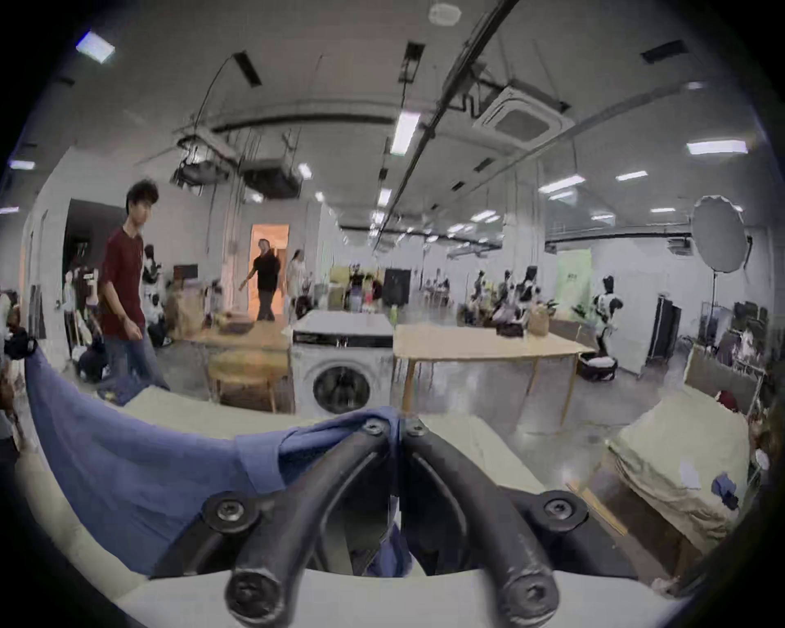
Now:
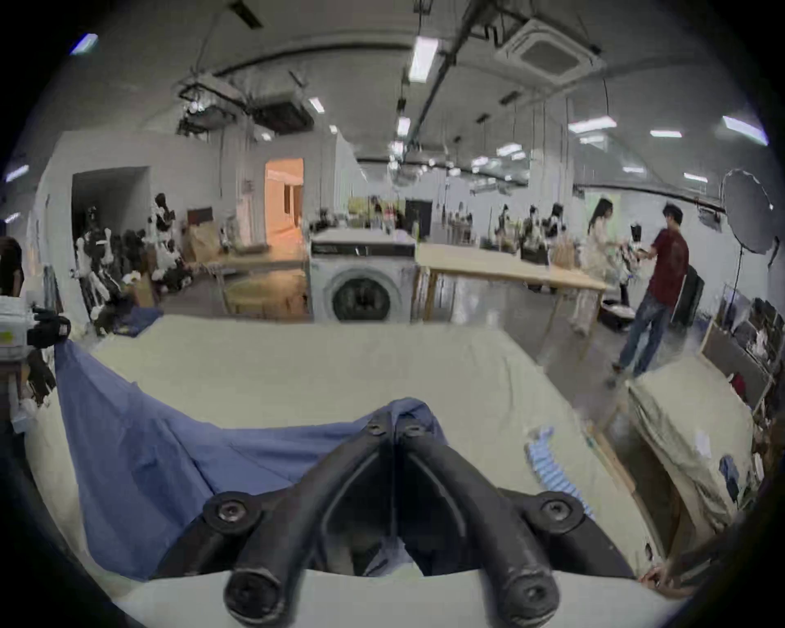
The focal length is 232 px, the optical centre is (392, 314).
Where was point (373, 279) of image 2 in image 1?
[353, 368]
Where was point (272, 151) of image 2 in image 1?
[260, 214]
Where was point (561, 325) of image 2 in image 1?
[541, 386]
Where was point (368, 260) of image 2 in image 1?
[348, 350]
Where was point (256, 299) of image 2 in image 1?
[238, 377]
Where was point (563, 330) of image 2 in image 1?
[543, 391]
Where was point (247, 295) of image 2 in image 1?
[228, 371]
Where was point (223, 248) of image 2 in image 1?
[206, 320]
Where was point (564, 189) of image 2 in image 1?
[537, 248]
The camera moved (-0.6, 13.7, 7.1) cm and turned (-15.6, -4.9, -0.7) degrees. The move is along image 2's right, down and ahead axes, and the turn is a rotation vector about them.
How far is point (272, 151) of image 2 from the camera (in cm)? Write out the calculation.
In image 1: (260, 214)
Lens distortion: too large to triangulate
Depth by eye ≈ 457.4 cm
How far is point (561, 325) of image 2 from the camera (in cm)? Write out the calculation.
In image 1: (541, 386)
Lens distortion: too large to triangulate
Depth by eye ≈ 237.3 cm
